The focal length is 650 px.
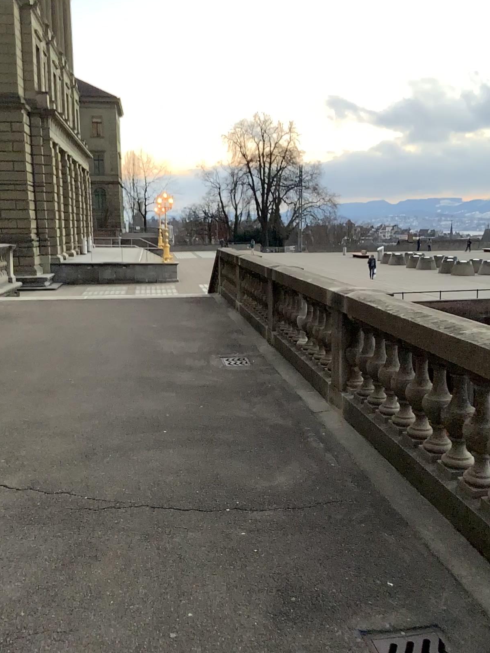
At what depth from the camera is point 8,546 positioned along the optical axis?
10.4ft

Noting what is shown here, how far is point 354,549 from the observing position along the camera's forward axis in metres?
3.27

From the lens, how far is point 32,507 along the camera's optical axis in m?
3.60

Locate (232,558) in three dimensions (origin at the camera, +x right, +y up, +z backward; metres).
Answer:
(-0.06, -1.12, -3.13)

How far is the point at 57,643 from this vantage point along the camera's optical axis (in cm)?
248

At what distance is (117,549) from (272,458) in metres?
1.54

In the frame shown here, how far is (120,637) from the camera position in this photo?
2531mm

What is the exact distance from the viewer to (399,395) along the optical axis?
457 centimetres

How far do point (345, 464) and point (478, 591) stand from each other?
1.58 metres

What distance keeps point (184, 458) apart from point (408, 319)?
5.79 ft

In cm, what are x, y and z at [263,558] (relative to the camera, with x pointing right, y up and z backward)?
(9, -113, -314)

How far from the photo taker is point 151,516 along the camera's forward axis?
3.53 metres

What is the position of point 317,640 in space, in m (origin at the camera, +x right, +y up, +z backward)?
(0.29, -1.25, -2.57)

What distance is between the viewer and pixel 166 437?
4.81 m

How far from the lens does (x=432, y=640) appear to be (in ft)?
8.51
